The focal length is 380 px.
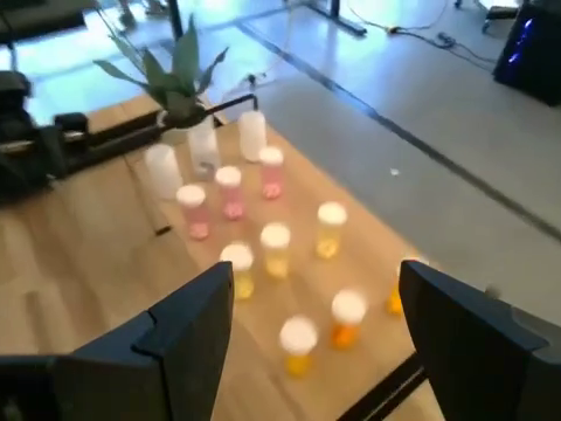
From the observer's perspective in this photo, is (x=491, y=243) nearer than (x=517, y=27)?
Yes

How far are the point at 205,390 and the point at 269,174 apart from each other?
0.360 meters

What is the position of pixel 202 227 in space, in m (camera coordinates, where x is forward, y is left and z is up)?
(0.409, 0.083, -0.018)

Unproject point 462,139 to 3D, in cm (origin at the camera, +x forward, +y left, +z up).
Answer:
(213.3, -103.4, 40.2)

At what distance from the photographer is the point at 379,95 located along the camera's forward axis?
2.447 meters

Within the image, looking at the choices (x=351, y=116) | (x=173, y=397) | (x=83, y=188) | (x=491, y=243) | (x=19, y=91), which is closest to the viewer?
(x=173, y=397)

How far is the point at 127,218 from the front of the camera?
0.638 m

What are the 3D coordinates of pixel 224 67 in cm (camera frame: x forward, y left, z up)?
(272.3, 39.8, 102.8)

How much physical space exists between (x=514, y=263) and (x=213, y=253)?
158.9 centimetres

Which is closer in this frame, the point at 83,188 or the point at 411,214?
the point at 83,188

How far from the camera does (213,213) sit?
445 mm

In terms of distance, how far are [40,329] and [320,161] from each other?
1662 millimetres

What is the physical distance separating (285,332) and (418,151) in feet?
6.497

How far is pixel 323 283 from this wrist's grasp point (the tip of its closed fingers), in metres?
0.280

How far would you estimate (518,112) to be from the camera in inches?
90.67

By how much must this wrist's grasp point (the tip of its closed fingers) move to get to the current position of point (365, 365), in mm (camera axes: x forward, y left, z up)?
(216, -61, -115)

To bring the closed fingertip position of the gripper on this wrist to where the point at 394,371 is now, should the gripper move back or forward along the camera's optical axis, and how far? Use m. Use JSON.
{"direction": "forward", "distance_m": 0.213}

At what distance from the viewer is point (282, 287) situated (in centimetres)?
37.9

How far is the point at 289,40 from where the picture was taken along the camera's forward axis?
299.9 centimetres

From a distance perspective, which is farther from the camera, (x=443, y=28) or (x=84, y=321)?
(x=443, y=28)

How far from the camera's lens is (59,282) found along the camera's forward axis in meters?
0.554

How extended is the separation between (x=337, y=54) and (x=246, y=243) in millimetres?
2730

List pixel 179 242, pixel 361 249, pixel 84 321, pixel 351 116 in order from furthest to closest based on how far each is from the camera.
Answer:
pixel 351 116 → pixel 179 242 → pixel 84 321 → pixel 361 249

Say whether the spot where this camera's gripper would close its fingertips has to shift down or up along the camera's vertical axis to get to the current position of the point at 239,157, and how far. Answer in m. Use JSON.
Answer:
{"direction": "up", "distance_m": 0.091}

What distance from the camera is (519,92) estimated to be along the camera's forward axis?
245.5cm

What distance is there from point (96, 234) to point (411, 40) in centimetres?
304.6

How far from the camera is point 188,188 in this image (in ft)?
1.251
